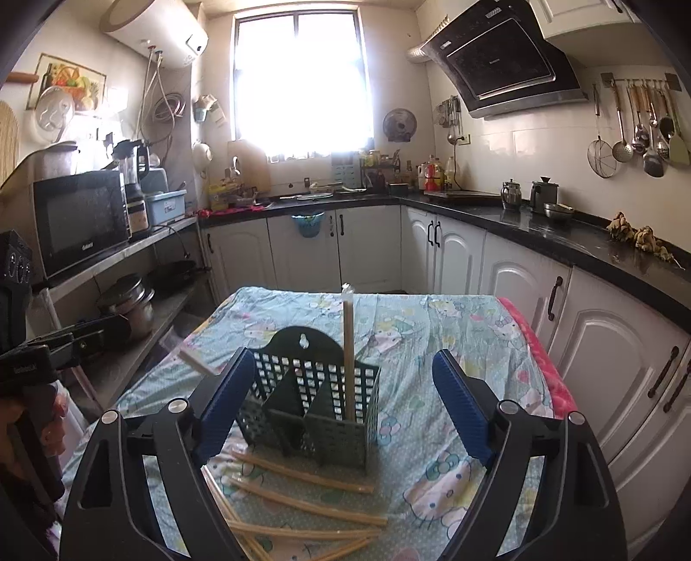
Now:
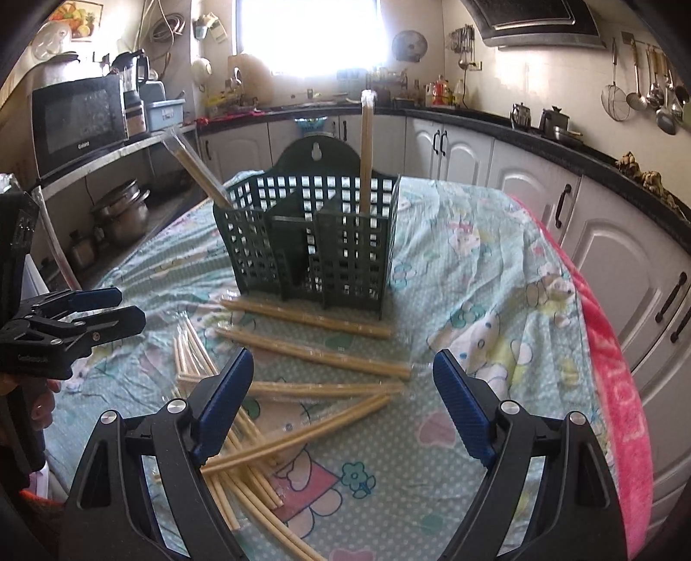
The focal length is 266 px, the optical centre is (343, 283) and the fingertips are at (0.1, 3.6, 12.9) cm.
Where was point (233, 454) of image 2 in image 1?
out of view
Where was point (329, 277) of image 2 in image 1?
[321, 449]
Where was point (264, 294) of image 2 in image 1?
[268, 449]
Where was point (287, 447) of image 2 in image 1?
out of view
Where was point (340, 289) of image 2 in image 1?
[331, 456]
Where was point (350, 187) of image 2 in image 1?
[336, 372]
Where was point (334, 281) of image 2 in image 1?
[325, 451]
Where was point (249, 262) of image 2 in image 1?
[253, 427]
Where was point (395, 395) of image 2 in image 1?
[374, 538]
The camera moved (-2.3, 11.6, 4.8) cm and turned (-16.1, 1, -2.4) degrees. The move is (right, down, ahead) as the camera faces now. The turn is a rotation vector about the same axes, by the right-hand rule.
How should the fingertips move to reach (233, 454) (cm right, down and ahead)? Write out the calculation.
In image 1: out of view, so can't triangulate
Estimated depth ≈ 14.4 cm
Right of the camera ≈ -7.6 cm
Down from the camera ≈ 11.8 cm
From the fingertips = (right, down, depth) − fingertips = (-7.6, 11.8, 14.4) − (0.1, 3.6, 12.9) = (-7.7, 8.2, 1.5) cm
Between the fingers? no
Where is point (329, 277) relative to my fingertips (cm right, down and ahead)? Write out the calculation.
In image 1: (321, 449)
Lens distortion: too large to triangulate
Estimated depth ≈ 25.7 cm
Right of the camera = (x − centre x) × depth / focal length = (329 − 343) × 25.7 / 266 = -1.4 cm
Down from the camera = (y − centre y) × depth / focal length = (277 − 283) × 25.7 / 266 = -0.6 cm
From the fingertips = (right, down, depth) − fingertips = (-1.4, -0.6, 25.7) − (0.1, 3.6, 12.9) = (-1.5, -4.2, 12.8) cm
Between the fingers? no
